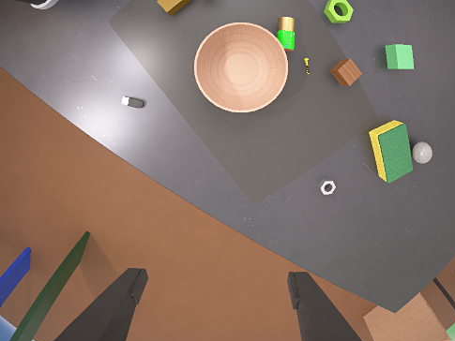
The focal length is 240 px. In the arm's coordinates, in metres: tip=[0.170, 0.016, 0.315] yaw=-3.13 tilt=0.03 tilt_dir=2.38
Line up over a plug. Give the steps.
Plug: at (132, 102)
Where the gripper would land: (228, 124)
Gap right in the picture ≈ -0.156 m
Gap up in the picture ≈ 0.043 m
Picture right, in the arm's axes = (cos(yaw), sin(yaw)) = (cos(-3.13), sin(-3.13)) = (-1.000, -0.012)
Picture up, in the arm's axes = (-sin(yaw), cos(yaw)) = (0.012, -1.000)
Move = gap right · picture right + gap up · picture up = -0.156 · (-1.000, -0.012) + 0.043 · (0.012, -1.000) = (0.157, -0.041) m
Goal = tip + move = (0.170, 0.016) + (0.157, -0.041) = (0.327, -0.025) m
Length of the move = √(0.157² + (-0.041)²) = 0.162 m
Already lined up (within 0.02 m)? 0.162 ≥ 0.02, so no
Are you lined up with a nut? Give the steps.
Nut: at (328, 188)
Where the gripper would land: (228, 124)
Gap right in the picture ≈ 0.180 m
Gap up in the picture ≈ -0.113 m
Picture right, in the arm's axes = (cos(yaw), sin(yaw)) = (cos(-3.13), sin(-3.13)) = (-1.000, -0.012)
Picture up, in the arm's axes = (-sin(yaw), cos(yaw)) = (0.012, -1.000)
Move = gap right · picture right + gap up · picture up = 0.180 · (-1.000, -0.012) + (-0.113) · (0.012, -1.000) = (-0.181, 0.111) m
Goal = tip + move = (0.170, 0.016) + (-0.181, 0.111) = (-0.011, 0.127) m
Length of the move = √((-0.181)² + 0.111²) = 0.212 m
Lined up (within 0.02 m)? 0.212 ≥ 0.02, so no
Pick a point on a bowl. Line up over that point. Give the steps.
Bowl: at (241, 67)
Where the gripper would land: (228, 124)
Gap right in the picture ≈ 0.019 m
Gap up in the picture ≈ 0.089 m
Picture right, in the arm's axes = (cos(yaw), sin(yaw)) = (cos(-3.13), sin(-3.13)) = (-1.000, -0.012)
Picture up, in the arm's axes = (-sin(yaw), cos(yaw)) = (0.012, -1.000)
Move = gap right · picture right + gap up · picture up = 0.019 · (-1.000, -0.012) + 0.089 · (0.012, -1.000) = (-0.018, -0.089) m
Goal = tip + move = (0.170, 0.016) + (-0.018, -0.089) = (0.152, -0.073) m
Length of the move = √((-0.018)² + (-0.089)²) = 0.091 m
Already lined up (within 0.02 m)? 0.091 ≥ 0.02, so no
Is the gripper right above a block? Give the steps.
Block: at (345, 72)
Where the gripper would land: (228, 124)
Gap right in the picture ≈ 0.175 m
Gap up in the picture ≈ 0.092 m
Picture right, in the arm's axes = (cos(yaw), sin(yaw)) = (cos(-3.13), sin(-3.13)) = (-1.000, -0.012)
Picture up, in the arm's axes = (-sin(yaw), cos(yaw)) = (0.012, -1.000)
Move = gap right · picture right + gap up · picture up = 0.175 · (-1.000, -0.012) + 0.092 · (0.012, -1.000) = (-0.174, -0.094) m
Goal = tip + move = (0.170, 0.016) + (-0.174, -0.094) = (-0.004, -0.078) m
Length of the move = √((-0.174)² + (-0.094)²) = 0.198 m
Lined up (within 0.02 m)? 0.198 ≥ 0.02, so no
